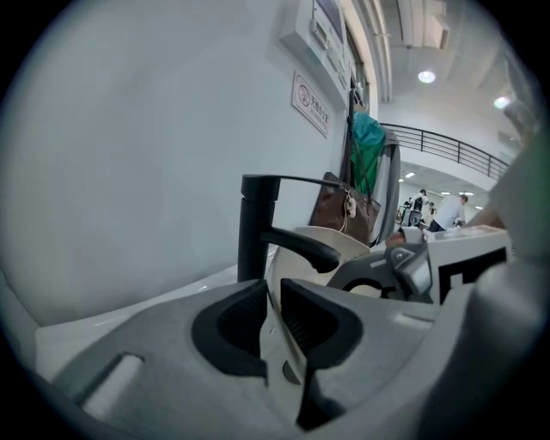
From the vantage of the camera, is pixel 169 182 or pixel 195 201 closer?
pixel 169 182

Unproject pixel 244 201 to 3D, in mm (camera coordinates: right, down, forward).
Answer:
(-31, -18, 132)

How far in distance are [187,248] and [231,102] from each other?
9.78 inches

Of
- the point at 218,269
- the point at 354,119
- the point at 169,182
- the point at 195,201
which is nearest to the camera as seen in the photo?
the point at 169,182

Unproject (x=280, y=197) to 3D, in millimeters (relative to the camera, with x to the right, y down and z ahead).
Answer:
(15, -56, 333)

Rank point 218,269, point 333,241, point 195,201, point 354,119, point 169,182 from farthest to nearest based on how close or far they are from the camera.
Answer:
point 354,119
point 333,241
point 218,269
point 195,201
point 169,182

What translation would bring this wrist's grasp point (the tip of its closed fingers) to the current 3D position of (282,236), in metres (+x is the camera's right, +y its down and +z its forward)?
(0.000, -0.034, 0.026)

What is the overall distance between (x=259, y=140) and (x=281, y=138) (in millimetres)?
71

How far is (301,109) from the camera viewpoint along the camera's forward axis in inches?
11.39

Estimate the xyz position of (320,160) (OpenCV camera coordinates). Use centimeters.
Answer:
(16.8, -21.7, 44.3)

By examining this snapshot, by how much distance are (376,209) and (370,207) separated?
0.176ft

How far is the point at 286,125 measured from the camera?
271 millimetres

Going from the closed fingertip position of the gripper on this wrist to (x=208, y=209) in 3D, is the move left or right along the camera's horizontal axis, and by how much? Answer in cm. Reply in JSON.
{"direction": "left", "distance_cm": 11.5}

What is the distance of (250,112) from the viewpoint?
195 millimetres

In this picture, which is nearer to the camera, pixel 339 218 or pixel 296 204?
pixel 296 204

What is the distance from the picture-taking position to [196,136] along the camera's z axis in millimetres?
147

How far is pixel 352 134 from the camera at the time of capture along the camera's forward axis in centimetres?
48.7

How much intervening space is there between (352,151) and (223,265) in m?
0.690

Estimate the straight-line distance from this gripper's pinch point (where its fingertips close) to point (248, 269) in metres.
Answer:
0.054

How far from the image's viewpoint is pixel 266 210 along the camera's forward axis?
0.132 m

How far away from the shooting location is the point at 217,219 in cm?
21.4

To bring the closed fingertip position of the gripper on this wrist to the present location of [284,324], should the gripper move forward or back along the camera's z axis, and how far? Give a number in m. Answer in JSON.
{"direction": "back", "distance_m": 0.019}

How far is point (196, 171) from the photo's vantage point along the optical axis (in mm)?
165

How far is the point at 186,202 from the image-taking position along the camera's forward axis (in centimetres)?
16.7

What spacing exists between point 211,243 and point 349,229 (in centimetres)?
49.2

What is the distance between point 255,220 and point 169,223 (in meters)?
0.130
